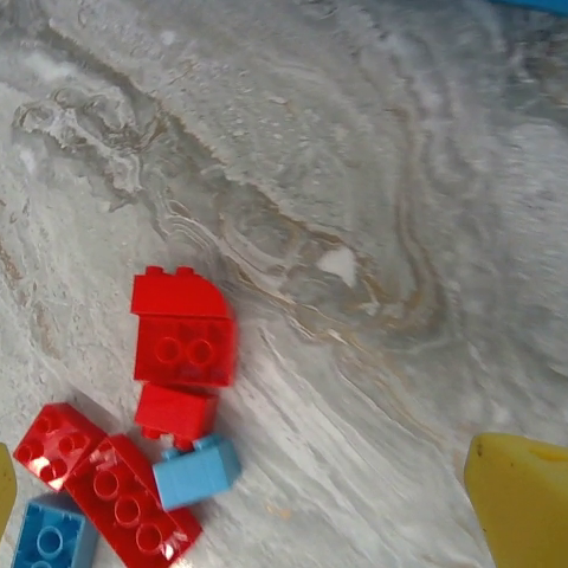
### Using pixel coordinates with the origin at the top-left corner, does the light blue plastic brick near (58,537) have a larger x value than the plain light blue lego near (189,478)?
no

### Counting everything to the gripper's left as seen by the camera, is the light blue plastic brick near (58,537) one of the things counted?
yes

